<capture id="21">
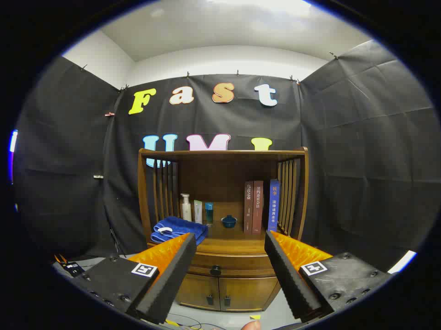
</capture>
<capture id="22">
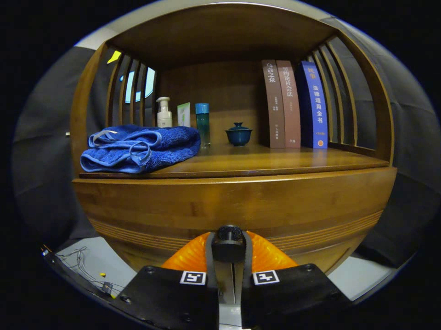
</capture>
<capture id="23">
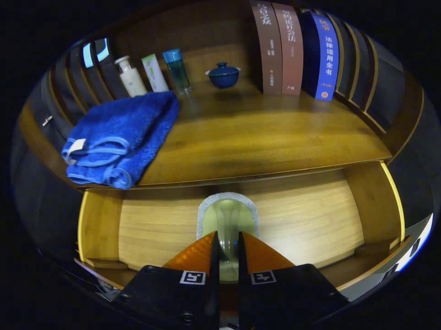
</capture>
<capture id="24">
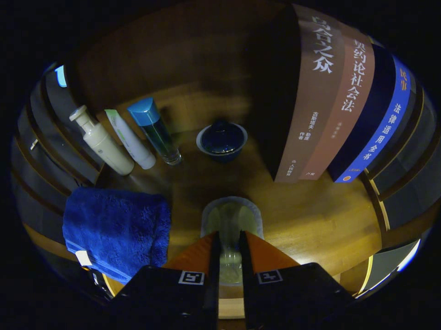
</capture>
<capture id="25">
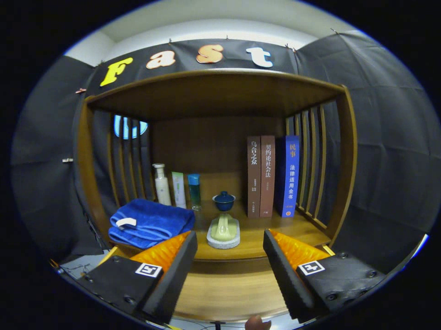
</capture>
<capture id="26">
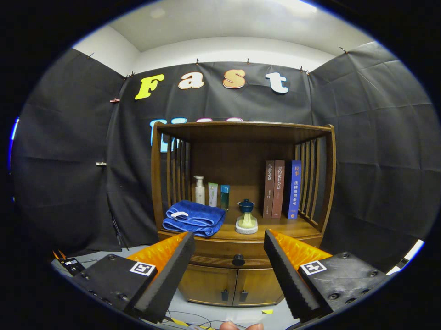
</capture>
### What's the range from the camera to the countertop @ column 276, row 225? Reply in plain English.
The depth is 47.9 cm.

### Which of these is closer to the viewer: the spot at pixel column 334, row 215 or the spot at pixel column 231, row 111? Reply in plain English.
Should be the spot at pixel column 334, row 215.

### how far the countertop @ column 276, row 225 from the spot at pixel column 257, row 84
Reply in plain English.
Just about 122.8 cm.

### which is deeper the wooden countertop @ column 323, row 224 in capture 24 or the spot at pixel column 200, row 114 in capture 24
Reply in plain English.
The farther one is the spot at pixel column 200, row 114 in capture 24.

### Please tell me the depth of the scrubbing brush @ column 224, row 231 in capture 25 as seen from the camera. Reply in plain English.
Roughly 27.9 cm.

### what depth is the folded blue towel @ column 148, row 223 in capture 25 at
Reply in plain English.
28.1 cm from the camera.

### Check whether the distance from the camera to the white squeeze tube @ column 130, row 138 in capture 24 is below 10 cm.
no

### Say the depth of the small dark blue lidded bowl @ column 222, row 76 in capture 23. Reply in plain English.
Around 24.2 cm.

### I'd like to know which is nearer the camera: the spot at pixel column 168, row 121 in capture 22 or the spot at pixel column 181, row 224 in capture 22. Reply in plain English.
The spot at pixel column 181, row 224 in capture 22, it seems.

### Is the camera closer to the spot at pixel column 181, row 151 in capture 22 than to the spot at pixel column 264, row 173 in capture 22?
no

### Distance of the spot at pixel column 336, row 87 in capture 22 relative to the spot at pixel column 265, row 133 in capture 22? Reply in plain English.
Looks like 28.9 cm.

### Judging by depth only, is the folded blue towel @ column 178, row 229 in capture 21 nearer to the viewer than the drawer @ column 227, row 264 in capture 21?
no

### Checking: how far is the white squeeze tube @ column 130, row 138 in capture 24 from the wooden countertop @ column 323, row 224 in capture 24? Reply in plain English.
Just about 31.8 cm.

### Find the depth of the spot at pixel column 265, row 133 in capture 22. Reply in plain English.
46.7 cm or so.

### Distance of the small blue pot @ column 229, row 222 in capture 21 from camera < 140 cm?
yes

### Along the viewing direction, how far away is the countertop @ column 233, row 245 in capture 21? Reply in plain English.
Depth: 48.0 cm.

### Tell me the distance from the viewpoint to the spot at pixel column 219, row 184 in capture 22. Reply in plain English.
Depth: 13.3 cm.

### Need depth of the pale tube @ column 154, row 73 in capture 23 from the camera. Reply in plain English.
24.6 cm from the camera.

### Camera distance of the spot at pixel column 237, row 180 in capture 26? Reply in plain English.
The camera is 73.7 cm from the spot at pixel column 237, row 180 in capture 26.

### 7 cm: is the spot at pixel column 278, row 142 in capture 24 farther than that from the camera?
yes

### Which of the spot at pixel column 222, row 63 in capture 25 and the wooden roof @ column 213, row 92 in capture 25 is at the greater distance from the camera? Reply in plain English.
The farther one is the spot at pixel column 222, row 63 in capture 25.

